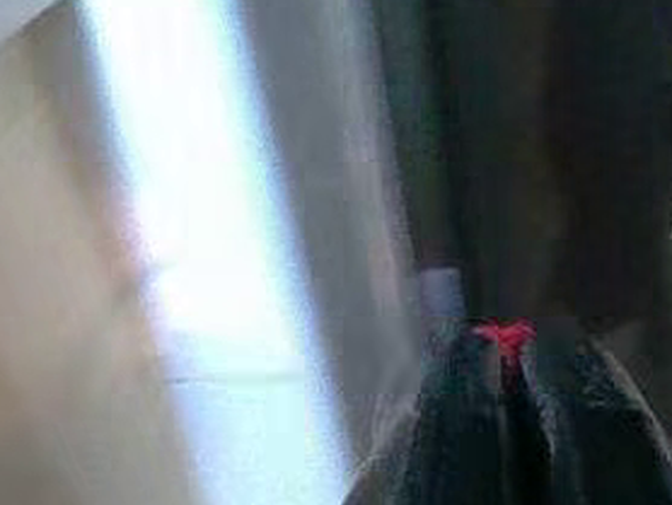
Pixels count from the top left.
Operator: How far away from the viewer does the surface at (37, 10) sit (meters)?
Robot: The surface at (37, 10) sits about 0.329 m away.
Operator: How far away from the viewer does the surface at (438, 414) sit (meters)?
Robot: The surface at (438, 414) sits about 0.078 m away.
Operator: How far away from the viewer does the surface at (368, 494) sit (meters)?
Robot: The surface at (368, 494) sits about 0.074 m away.
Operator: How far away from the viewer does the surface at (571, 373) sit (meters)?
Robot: The surface at (571, 373) sits about 0.081 m away.
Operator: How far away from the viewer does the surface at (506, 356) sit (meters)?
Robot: The surface at (506, 356) sits about 0.090 m away.
